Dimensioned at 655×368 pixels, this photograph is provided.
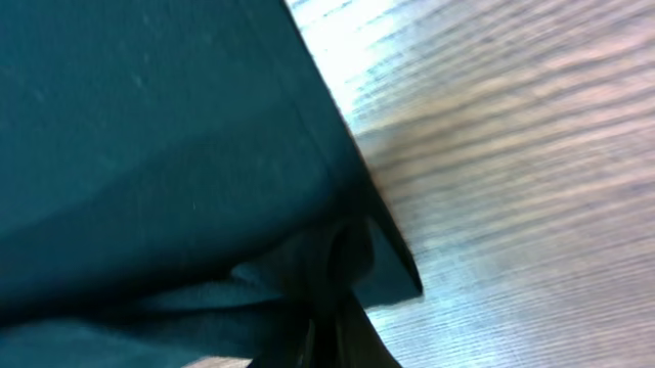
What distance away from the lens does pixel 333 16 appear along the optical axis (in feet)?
0.49

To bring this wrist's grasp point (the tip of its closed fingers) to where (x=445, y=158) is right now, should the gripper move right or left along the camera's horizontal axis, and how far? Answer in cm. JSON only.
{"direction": "right", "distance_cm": 5.8}

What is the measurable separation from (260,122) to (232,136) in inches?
0.65

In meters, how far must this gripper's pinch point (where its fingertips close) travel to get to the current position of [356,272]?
0.08

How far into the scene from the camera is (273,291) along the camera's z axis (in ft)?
0.60

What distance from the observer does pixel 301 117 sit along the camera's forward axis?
0.527 ft

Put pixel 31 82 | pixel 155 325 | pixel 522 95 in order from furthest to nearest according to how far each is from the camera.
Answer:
pixel 155 325 > pixel 31 82 > pixel 522 95

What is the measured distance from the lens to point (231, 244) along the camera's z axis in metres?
0.18

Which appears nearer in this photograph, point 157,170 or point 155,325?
point 157,170

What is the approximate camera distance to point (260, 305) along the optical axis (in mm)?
189

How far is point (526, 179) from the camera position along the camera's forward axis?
156mm

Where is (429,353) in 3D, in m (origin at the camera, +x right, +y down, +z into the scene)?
(0.060, 0.097, 0.188)

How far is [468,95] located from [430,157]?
33mm

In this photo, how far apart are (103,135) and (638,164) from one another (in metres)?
0.26

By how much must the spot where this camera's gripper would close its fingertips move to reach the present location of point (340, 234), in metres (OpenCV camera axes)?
(0.008, -0.008, 0.075)

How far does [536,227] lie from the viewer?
161 mm

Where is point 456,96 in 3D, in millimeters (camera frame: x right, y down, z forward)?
(60, -39, 151)

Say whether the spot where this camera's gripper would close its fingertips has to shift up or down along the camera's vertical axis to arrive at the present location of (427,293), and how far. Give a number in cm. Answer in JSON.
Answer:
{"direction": "down", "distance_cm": 2.5}

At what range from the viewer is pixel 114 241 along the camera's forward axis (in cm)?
19.3

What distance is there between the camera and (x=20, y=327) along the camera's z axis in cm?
21.7

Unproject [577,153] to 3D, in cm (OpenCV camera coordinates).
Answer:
(11.6, -1.3, 15.0)

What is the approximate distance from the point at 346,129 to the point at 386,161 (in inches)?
0.98

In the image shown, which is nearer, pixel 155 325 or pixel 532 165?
pixel 532 165

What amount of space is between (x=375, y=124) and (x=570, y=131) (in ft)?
0.29

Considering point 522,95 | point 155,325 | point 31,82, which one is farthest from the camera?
point 155,325

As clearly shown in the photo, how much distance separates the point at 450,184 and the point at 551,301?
8.3 centimetres
